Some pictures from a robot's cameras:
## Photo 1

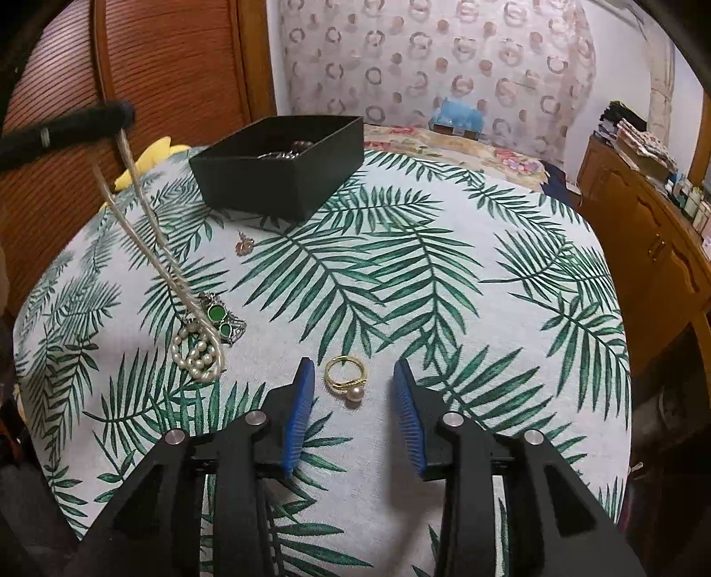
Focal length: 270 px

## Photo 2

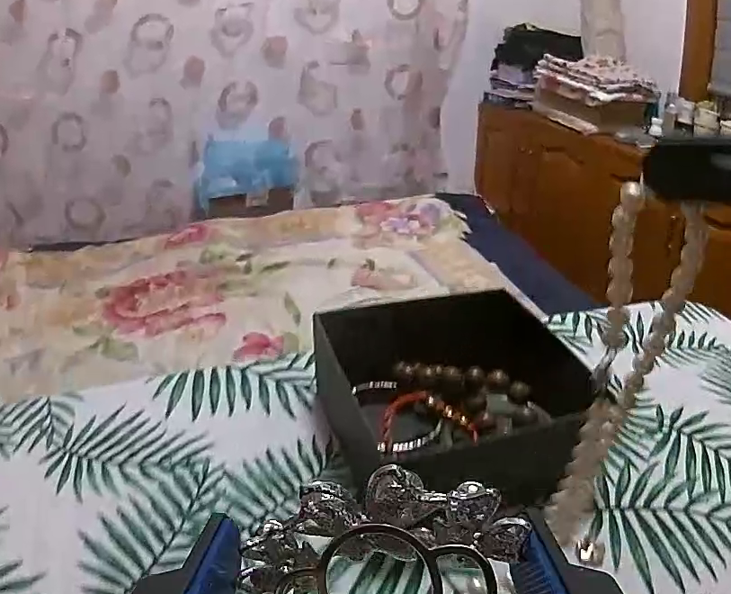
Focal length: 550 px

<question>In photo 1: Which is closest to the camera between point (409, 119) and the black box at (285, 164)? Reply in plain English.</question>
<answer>Measured from the camera, the closer of point (409, 119) and the black box at (285, 164) is the black box at (285, 164).</answer>
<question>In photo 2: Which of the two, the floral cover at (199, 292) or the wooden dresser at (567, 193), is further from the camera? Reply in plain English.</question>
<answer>Between the floral cover at (199, 292) and the wooden dresser at (567, 193), the object deeper in the scene is the wooden dresser.</answer>
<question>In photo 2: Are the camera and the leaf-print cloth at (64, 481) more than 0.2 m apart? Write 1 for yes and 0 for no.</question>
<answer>1</answer>
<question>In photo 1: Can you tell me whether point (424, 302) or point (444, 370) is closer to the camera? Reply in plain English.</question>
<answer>Of point (424, 302) and point (444, 370), the shallower in depth is point (444, 370).</answer>
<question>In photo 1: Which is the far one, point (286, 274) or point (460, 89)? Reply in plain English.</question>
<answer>Out of point (286, 274) and point (460, 89), the one further from the camera is point (460, 89).</answer>
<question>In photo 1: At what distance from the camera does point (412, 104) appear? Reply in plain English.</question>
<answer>Point (412, 104) lies at roughly 1.599 m from the camera.</answer>
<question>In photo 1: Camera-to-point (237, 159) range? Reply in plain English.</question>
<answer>Along the camera's viewing axis, point (237, 159) is 0.180 m out.</answer>
